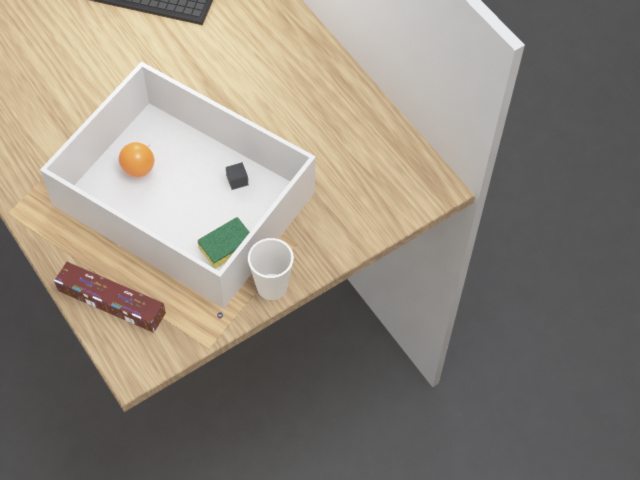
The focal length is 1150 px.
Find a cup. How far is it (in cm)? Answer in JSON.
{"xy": [271, 263], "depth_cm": 208.3}
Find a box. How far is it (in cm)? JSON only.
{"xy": [110, 297], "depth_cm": 203.8}
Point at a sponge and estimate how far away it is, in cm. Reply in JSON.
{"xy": [223, 242], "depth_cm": 211.1}
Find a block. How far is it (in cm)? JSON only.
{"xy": [237, 176], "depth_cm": 217.6}
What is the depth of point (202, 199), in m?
2.190
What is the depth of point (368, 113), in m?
2.304
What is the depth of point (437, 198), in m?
2.203
